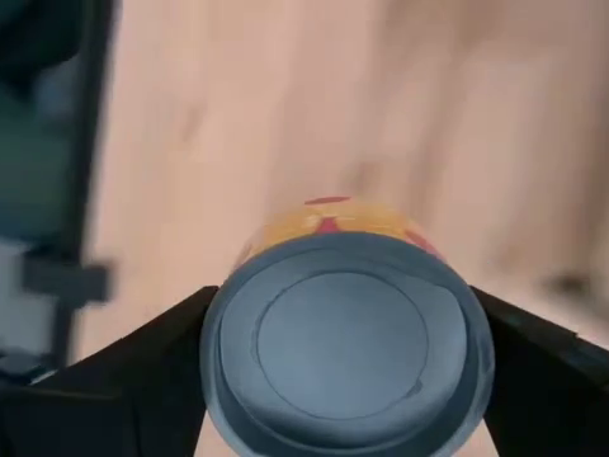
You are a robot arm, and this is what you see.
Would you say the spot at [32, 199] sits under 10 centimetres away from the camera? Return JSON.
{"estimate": false}
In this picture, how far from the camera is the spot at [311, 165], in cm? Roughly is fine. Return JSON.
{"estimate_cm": 24}
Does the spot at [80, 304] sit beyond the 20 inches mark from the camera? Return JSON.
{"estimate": false}
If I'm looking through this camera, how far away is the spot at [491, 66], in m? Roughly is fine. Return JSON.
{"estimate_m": 0.23}
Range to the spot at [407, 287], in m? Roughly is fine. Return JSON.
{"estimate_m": 0.09}
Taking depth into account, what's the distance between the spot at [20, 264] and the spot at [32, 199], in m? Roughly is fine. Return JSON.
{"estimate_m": 0.04}
